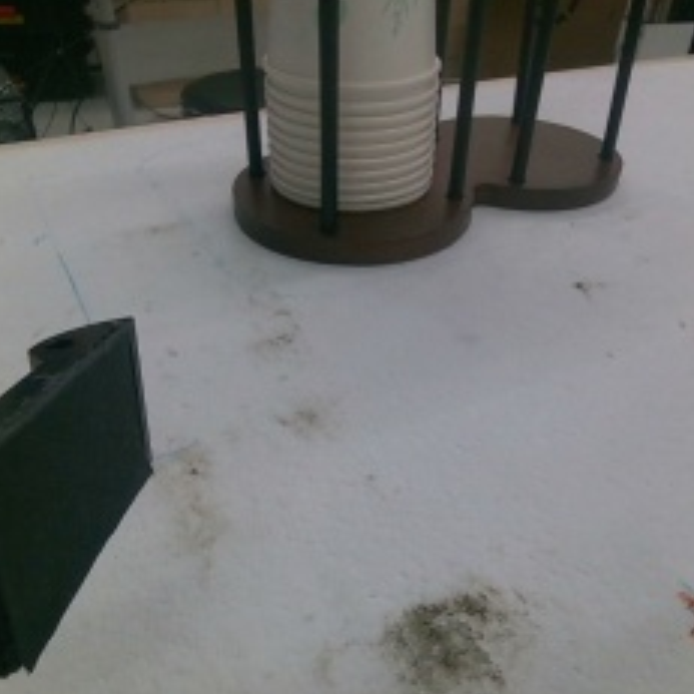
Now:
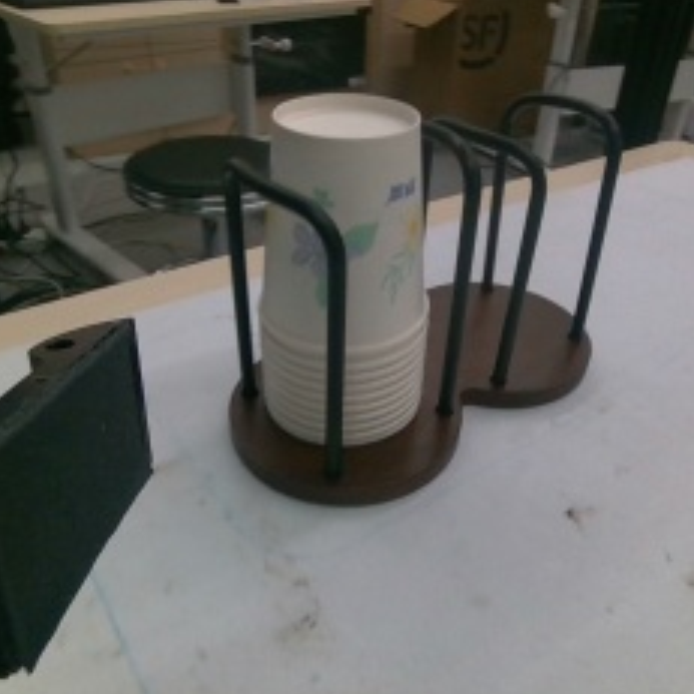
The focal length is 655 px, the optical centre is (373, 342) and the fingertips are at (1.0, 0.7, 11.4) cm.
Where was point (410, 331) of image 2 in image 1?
[417, 78]
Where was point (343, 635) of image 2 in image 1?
[319, 351]
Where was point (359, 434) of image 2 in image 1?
[357, 196]
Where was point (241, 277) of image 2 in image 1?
[247, 23]
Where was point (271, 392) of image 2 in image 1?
[272, 153]
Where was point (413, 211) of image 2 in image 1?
out of view
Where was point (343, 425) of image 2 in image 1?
[340, 181]
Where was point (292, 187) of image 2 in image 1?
out of view
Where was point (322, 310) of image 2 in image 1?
[315, 31]
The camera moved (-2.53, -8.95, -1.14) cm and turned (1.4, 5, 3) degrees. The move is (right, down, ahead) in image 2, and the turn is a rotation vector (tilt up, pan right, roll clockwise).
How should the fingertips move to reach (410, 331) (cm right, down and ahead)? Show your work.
Same point in image 1: (417, 78)
Lens distortion: small
With the camera's turn undone = (417, 78) rotated by (-1.4, -5, -3) degrees = (346, 96)
Parallax in y = 96 − 331 = -235 px
Pixels from centre = 96 − 342 = -246 px
Depth = (focal length × move down − pixels from centre × move ahead) / parallax = (655 × (-8.95) − (-246) × (-1.14)) / (-235) = (-5862.25 − 280.44) / (-235) = -6142.69 / (-235) = 26.1 cm
Right of the camera = (x − centre x) × depth / focal length = (410 − 373) × 26.1 / 655 = 1.5 cm
Down from the camera = (y − centre y) × depth / focal length = (331 − 342) × 26.1 / 655 = -0.4 cm
From the fingertips = (right, down, depth) − fingertips = (1.5, -0.4, 26.1) − (1.0, 0.7, 11.4) = (0.5, -1.1, 14.7) cm
Between the fingers? no
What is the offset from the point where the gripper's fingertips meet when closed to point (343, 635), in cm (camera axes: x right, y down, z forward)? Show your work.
Same point in image 1: (319, 351)
Lens distortion: small
With the camera's turn undone = (319, 351) rotated by (-1.4, -5, -3) degrees = (262, 372)
Parallax in y = 372 − 635 = -263 px
Pixels from centre = 372 − 342 = 30 px
Depth = (focal length × move down − pixels from centre × move ahead) / parallax = (655 × (-8.95) − 30 × (-1.14)) / (-263) = (-5862.25 − (-34.2)) / (-263) = -5828.05 / (-263) = 22.2 cm
Right of the camera = (x − centre x) × depth / focal length = (343 − 373) × 22.2 / 655 = -1.0 cm
Down from the camera = (y − centre y) × depth / focal length = (635 − 342) × 22.2 / 655 = 9.9 cm
From the fingertips = (right, down, depth) − fingertips = (-1.0, 9.9, 22.2) − (1.0, 0.7, 11.4) = (-2.0, 9.2, 10.8) cm
Between the fingers? no
